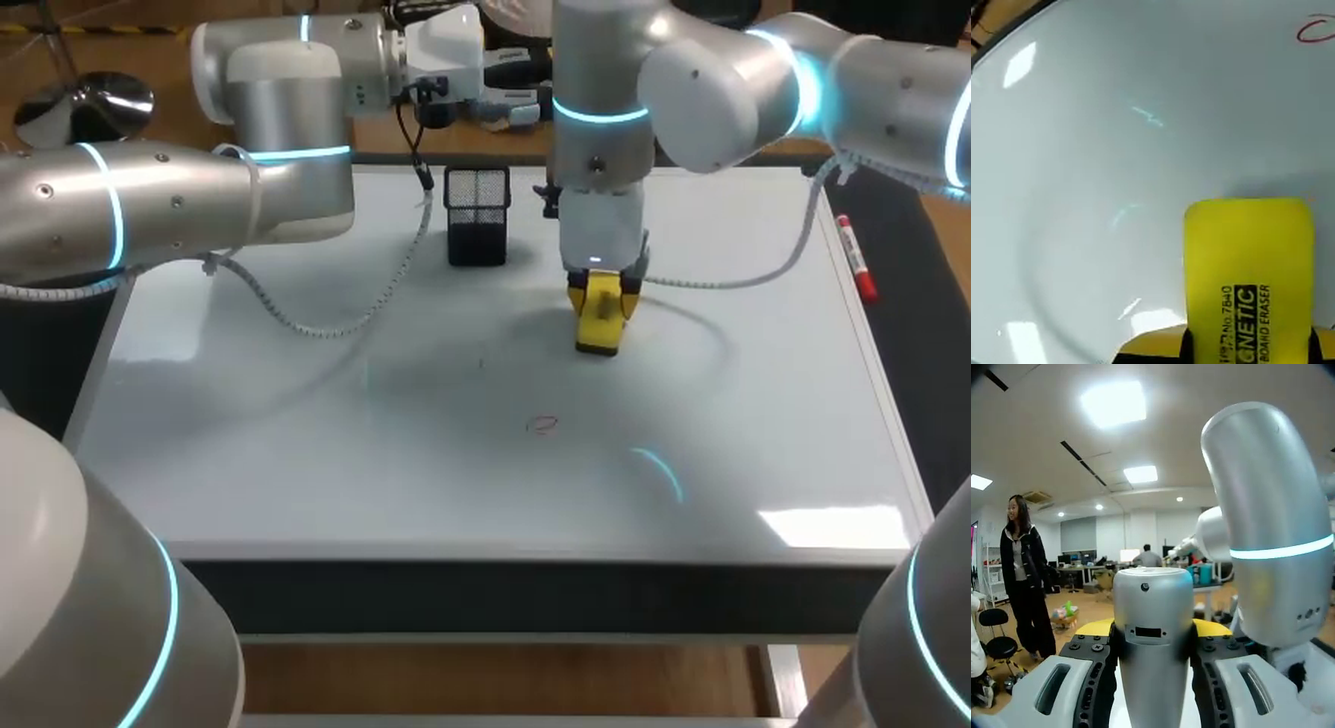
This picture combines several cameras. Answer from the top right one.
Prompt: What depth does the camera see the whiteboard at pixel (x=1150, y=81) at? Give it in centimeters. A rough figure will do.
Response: 16 centimeters

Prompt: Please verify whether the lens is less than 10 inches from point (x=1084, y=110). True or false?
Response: True

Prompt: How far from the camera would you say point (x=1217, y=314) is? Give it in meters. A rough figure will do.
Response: 0.08 meters

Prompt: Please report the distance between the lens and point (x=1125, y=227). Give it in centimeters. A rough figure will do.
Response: 15 centimeters

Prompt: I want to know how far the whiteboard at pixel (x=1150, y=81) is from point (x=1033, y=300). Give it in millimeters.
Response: 158 millimeters

